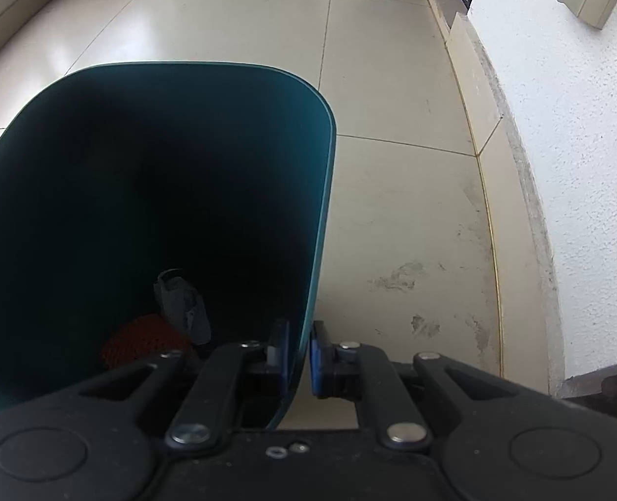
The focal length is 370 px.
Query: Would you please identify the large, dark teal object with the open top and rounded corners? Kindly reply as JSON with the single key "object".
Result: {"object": "bin"}
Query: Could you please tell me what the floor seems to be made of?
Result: The floor seems to be made of smooth, pale tiles.
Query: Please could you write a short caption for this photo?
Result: Robot gripper at a bin's rim
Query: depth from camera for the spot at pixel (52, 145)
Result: 19.2 cm.
